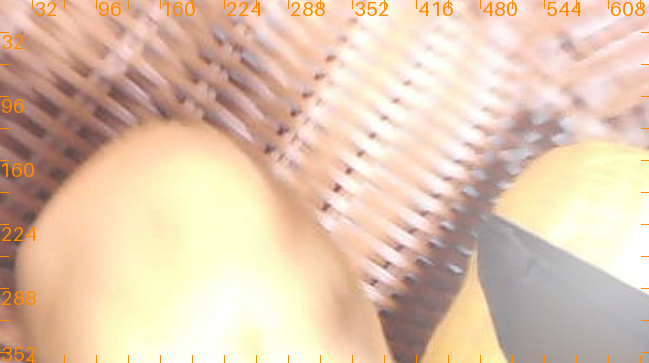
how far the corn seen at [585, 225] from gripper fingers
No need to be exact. 0.10 m.
